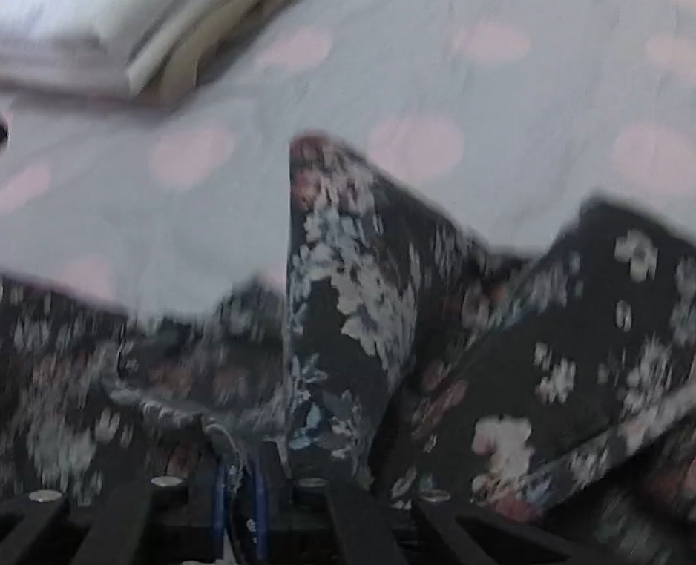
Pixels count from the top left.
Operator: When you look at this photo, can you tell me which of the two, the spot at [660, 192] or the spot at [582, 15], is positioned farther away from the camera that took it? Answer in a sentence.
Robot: Of the two, the spot at [660, 192] and the spot at [582, 15], the farther is the spot at [582, 15].
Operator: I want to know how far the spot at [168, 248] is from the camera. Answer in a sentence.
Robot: In camera coordinates, the spot at [168, 248] has a depth of 36.2 centimetres.
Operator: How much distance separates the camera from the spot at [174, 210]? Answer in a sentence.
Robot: The distance between the lens and the spot at [174, 210] is 38.1 centimetres.
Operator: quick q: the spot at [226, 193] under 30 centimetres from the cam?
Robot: no
